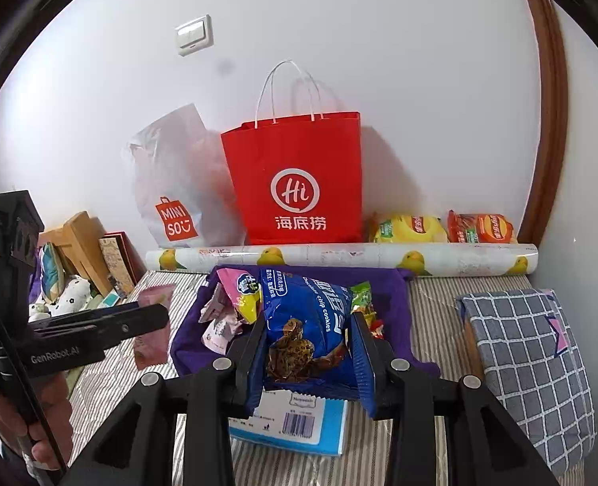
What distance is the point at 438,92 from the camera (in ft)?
1.179

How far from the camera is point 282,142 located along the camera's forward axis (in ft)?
1.193

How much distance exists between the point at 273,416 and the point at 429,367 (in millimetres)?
186

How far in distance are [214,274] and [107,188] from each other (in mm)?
586

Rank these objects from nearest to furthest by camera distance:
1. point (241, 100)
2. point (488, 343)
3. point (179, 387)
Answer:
1. point (179, 387)
2. point (488, 343)
3. point (241, 100)

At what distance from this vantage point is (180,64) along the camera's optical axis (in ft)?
1.308

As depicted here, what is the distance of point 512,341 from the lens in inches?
9.12

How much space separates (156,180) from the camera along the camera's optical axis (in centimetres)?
40.5

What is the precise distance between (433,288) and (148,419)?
1.481 feet

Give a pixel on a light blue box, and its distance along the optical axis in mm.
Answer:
(303, 426), 192 mm

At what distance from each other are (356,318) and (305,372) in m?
0.033

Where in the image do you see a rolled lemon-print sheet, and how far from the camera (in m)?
(347,260), 0.410 m

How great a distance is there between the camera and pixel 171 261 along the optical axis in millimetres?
487

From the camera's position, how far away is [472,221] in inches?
17.14

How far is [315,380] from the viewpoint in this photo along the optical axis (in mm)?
92

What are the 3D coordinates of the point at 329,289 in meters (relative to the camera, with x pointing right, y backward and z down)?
(0.014, -0.116, 0.022)

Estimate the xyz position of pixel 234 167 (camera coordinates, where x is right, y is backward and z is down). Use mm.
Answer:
(-113, -404, -132)

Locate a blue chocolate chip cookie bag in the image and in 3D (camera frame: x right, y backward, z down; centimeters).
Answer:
(303,322), at (0.2, -9.8, 3.3)

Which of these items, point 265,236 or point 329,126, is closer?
point 329,126
